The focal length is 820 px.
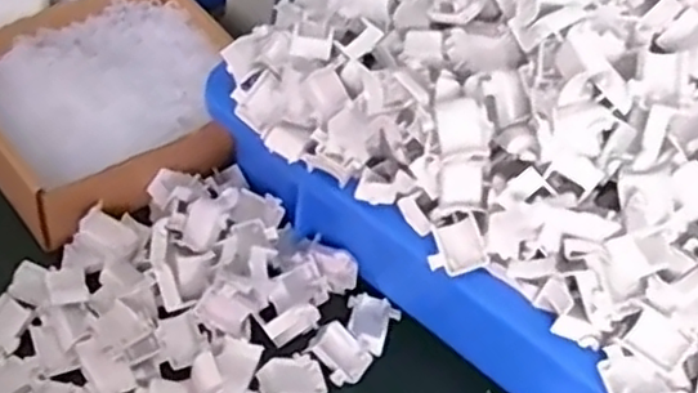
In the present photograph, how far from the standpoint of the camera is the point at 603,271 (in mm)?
368

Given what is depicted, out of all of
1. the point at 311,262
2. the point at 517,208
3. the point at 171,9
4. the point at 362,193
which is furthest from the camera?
the point at 171,9

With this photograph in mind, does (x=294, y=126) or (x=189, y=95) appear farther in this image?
(x=189, y=95)

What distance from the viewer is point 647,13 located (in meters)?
0.402

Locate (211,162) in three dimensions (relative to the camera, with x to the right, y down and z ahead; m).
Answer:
(-0.084, -0.020, 0.494)

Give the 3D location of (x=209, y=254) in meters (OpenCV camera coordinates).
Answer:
(-0.076, 0.032, 0.438)

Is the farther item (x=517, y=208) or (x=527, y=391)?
(x=527, y=391)

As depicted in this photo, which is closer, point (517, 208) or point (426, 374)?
point (517, 208)

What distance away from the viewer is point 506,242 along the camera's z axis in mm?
384

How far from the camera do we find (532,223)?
0.365 m

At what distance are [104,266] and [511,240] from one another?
8.34 inches

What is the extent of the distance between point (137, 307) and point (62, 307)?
3.8 cm

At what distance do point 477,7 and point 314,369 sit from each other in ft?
0.665

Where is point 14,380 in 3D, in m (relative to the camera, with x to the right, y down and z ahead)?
(-0.166, 0.092, 0.390)

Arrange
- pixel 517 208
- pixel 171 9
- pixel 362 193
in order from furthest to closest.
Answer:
pixel 171 9 → pixel 362 193 → pixel 517 208

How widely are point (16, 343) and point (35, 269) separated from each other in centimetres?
4.5

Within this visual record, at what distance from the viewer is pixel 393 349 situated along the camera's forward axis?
45.0cm

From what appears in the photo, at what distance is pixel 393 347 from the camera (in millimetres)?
451

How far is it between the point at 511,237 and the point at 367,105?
0.094 metres

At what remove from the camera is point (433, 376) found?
44.4 centimetres

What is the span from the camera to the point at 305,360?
42.9 centimetres

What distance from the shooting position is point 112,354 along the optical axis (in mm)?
397

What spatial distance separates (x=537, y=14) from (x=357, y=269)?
166mm
